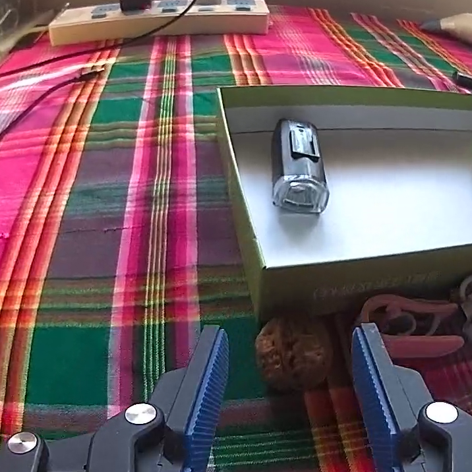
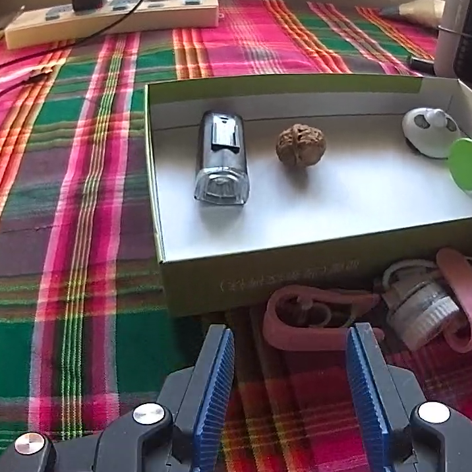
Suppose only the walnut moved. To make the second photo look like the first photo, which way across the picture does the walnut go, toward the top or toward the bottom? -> toward the bottom
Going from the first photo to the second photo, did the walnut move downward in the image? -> no
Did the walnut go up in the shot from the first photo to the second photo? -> yes
